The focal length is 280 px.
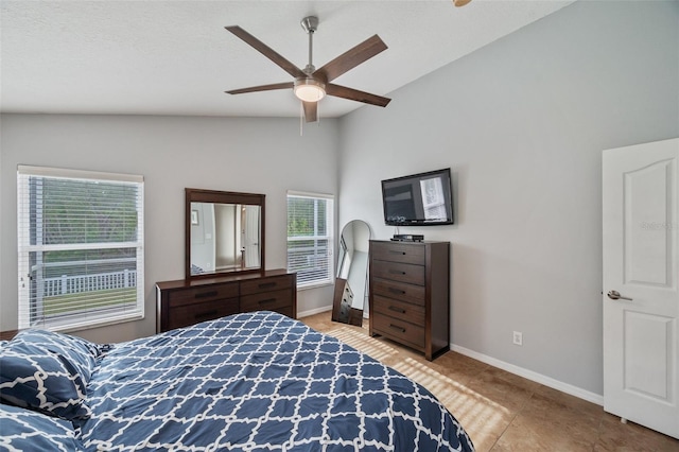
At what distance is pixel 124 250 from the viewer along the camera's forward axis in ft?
9.55

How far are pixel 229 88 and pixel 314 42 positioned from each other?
0.96 metres

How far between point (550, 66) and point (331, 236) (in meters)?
3.32

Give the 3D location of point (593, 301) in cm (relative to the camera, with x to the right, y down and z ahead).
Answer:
(200, 60, 221)

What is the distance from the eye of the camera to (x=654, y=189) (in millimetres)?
1863

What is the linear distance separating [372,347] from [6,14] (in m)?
3.61

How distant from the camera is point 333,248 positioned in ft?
15.2

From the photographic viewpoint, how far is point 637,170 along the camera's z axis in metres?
1.92

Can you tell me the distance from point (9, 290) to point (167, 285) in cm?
114

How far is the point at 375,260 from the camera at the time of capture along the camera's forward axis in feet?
11.4

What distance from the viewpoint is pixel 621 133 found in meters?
2.09

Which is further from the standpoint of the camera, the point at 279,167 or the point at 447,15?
the point at 279,167

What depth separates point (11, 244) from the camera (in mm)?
2367

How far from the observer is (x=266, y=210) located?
391 cm

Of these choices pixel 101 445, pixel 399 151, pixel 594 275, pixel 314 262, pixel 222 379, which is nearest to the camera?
pixel 101 445

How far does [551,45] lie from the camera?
7.97 ft

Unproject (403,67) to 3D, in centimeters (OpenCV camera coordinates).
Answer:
(70, -174, 309)

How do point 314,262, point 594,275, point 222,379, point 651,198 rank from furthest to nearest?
point 314,262 → point 594,275 → point 651,198 → point 222,379

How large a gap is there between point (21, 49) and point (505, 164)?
3634mm

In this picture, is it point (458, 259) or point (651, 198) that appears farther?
point (458, 259)

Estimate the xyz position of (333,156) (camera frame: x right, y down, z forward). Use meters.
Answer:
(-0.10, -1.14, 4.61)

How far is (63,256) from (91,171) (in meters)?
0.83
